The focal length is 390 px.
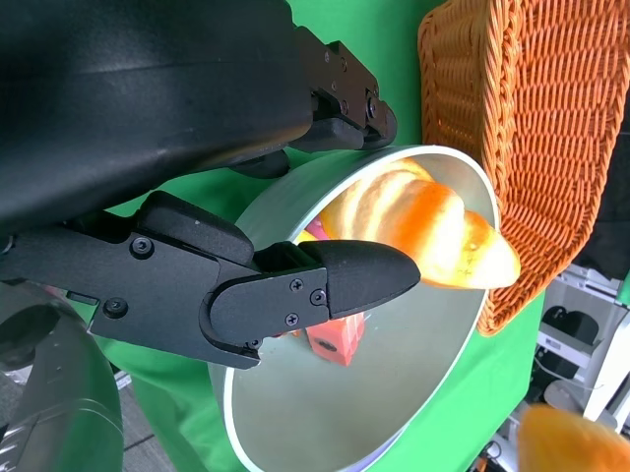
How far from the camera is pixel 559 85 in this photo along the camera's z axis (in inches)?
13.25

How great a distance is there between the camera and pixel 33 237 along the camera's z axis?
68mm

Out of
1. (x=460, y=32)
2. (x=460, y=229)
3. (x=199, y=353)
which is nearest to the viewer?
(x=199, y=353)

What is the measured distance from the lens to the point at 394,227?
0.185m

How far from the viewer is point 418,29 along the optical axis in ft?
0.899

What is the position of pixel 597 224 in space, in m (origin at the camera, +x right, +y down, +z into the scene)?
(0.637, -0.030, 0.883)

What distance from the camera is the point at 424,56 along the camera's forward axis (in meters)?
0.275

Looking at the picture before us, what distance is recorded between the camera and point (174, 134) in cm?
6.4

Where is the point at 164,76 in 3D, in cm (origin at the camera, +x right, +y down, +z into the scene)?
(-2.5, -2.6, 6.2)

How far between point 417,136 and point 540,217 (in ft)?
0.618

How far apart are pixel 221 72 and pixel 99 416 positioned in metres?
0.447

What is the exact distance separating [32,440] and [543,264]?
0.523 metres

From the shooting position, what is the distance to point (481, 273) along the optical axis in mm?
189

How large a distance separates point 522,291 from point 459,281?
0.211 metres

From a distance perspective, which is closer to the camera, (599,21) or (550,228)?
(599,21)

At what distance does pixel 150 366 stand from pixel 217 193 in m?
0.113

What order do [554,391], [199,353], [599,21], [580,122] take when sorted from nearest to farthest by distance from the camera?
[199,353]
[599,21]
[580,122]
[554,391]

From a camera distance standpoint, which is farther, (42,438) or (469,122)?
(42,438)

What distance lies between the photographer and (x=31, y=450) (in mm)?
352

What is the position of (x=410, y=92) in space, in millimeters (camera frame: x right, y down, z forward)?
(67, -110, 292)

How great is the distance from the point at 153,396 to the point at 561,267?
0.383m

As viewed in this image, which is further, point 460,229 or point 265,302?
point 460,229

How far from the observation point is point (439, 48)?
25.8cm
